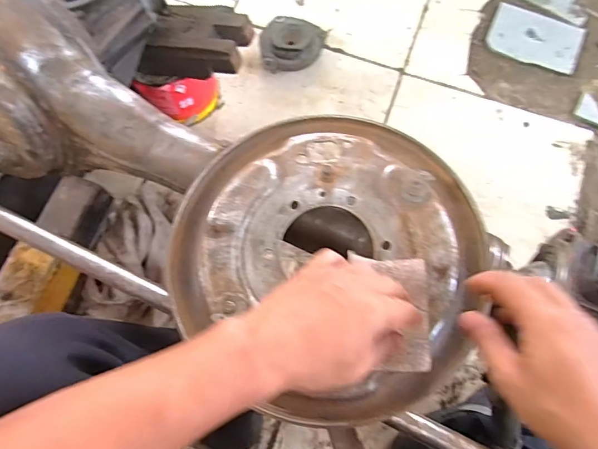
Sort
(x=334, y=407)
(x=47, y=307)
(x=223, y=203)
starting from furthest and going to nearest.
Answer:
(x=47, y=307)
(x=223, y=203)
(x=334, y=407)

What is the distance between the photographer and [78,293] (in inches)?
29.53

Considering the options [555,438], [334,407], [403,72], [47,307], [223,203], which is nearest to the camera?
[555,438]

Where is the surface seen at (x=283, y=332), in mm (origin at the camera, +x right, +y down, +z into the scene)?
(-10, 68, 270)

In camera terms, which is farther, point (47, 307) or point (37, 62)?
point (47, 307)

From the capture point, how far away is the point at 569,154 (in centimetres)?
84.2

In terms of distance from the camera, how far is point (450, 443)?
38.1 cm

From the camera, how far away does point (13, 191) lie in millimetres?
656

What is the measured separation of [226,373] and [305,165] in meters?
0.251

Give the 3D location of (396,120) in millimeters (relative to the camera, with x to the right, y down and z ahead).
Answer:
(199, -214, 879)

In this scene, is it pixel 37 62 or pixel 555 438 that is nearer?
pixel 555 438

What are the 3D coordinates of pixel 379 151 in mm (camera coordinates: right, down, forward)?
(85, -77, 453)

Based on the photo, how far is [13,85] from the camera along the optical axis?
452mm

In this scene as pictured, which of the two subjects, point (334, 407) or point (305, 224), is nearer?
point (334, 407)

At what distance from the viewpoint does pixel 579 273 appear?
1.280 feet

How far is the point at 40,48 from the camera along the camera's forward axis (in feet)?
1.491

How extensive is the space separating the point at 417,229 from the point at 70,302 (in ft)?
2.042

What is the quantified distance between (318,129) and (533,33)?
720 mm

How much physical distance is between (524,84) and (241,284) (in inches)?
31.19

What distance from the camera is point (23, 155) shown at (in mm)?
507

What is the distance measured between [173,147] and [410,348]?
32.3 centimetres

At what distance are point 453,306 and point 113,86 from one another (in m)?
0.441

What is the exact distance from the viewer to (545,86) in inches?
35.08
